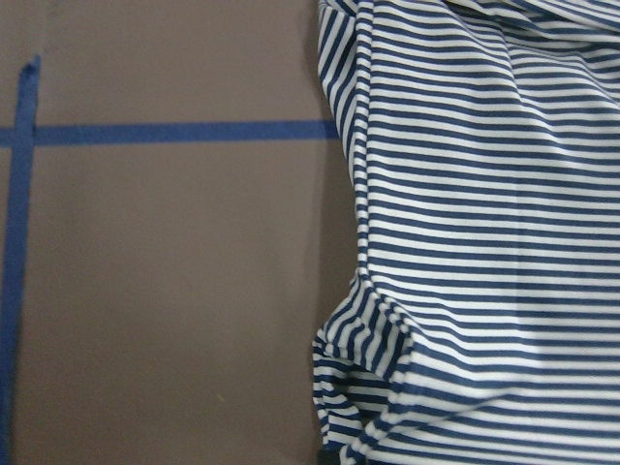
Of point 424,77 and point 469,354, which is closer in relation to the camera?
point 469,354

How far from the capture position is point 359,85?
22.5 cm

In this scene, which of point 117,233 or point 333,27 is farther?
point 333,27

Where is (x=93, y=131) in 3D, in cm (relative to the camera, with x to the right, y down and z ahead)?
(-10.5, -5.0, 21.7)

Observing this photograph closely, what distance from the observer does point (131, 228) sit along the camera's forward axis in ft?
0.684

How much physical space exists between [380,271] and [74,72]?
0.179 metres

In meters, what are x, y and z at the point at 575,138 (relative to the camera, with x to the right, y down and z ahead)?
(0.138, -0.050, 0.233)

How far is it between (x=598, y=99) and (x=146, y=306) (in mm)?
248

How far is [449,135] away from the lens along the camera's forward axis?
22.4 centimetres

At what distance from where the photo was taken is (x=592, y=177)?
227 millimetres

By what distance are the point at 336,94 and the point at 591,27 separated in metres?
0.145

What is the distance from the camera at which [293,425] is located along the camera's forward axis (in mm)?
196

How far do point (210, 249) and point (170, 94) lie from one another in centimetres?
8.2

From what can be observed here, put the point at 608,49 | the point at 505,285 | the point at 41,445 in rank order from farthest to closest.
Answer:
the point at 608,49 → the point at 505,285 → the point at 41,445

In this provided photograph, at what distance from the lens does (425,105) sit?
0.226m

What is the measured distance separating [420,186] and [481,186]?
31 millimetres

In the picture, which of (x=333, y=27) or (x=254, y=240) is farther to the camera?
(x=333, y=27)

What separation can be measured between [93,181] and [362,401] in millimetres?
160

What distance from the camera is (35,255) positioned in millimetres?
203

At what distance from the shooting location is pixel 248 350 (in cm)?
20.1

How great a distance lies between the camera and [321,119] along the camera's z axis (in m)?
0.227

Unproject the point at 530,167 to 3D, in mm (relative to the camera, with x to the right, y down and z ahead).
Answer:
(111, -34, 227)

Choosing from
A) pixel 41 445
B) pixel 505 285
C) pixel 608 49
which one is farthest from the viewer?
pixel 608 49
